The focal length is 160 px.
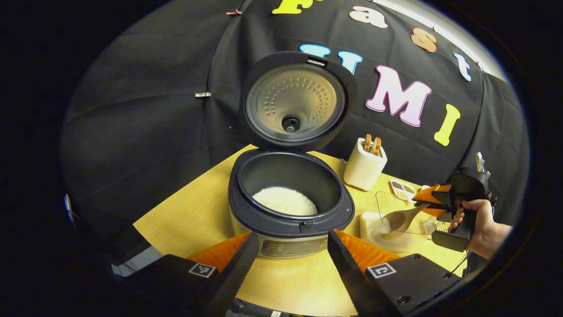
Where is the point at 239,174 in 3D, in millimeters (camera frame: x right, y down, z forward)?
(-74, 32, 264)

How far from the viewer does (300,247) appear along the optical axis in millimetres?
208

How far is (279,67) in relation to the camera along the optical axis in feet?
0.737

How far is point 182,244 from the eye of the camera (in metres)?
0.238

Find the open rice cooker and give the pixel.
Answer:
(289,213)

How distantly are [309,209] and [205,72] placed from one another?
0.935 m

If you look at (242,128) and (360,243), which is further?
(242,128)

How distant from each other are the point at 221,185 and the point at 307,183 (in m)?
0.257

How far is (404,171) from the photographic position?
2.260 ft

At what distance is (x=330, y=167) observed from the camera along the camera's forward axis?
0.361 metres

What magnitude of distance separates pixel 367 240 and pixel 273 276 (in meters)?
0.245

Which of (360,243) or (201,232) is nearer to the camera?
(360,243)

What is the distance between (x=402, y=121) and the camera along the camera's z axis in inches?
24.00

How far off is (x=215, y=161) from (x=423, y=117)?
49.75 inches

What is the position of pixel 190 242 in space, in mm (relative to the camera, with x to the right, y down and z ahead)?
(-199, 201, 250)

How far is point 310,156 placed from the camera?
0.390 m

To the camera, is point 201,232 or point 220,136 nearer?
point 201,232

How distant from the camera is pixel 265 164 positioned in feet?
1.168
